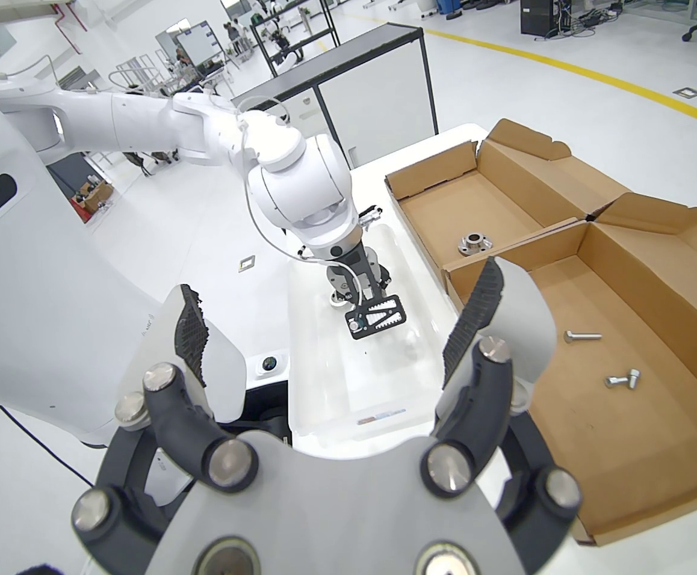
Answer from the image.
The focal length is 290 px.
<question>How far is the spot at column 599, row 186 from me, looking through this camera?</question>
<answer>about 22.5 inches</answer>
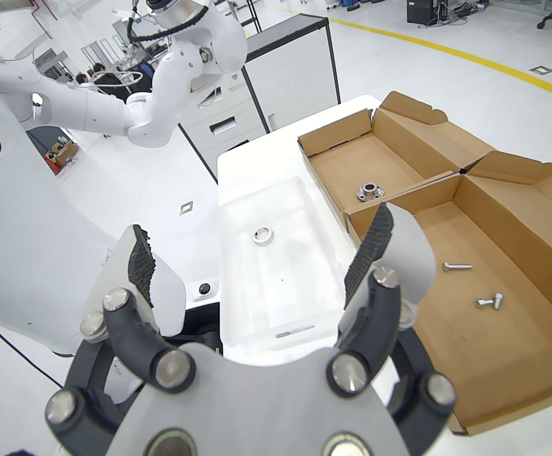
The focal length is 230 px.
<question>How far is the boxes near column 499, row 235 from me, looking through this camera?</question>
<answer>about 14.3 inches</answer>
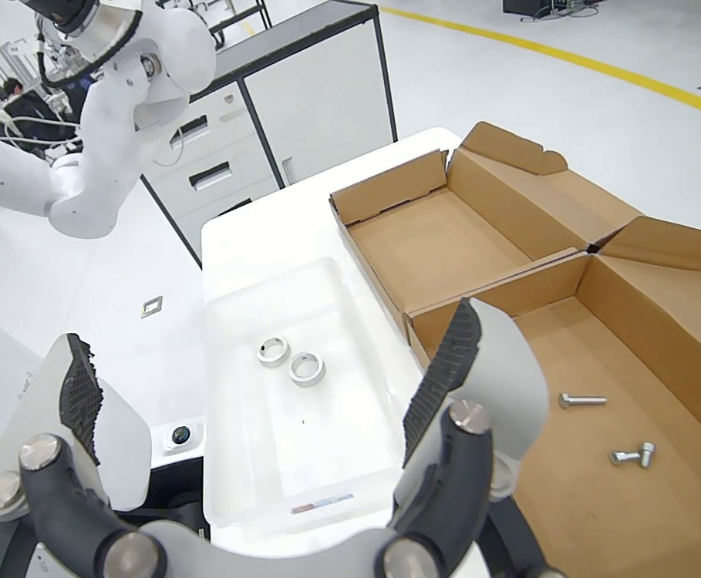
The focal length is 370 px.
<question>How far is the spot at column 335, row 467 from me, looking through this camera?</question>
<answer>about 15.8 inches</answer>
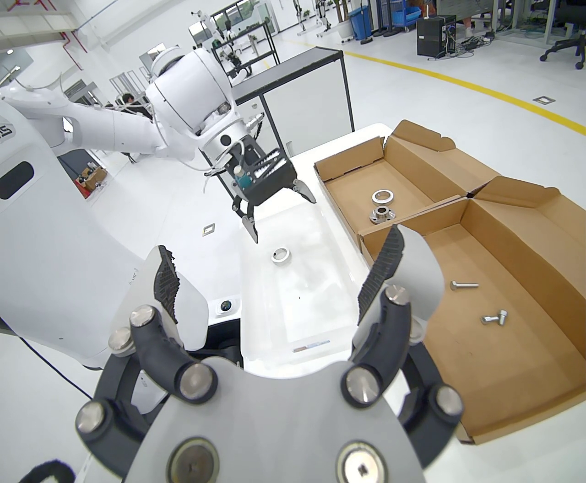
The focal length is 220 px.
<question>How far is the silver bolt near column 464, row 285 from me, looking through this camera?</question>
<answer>about 13.8 inches</answer>
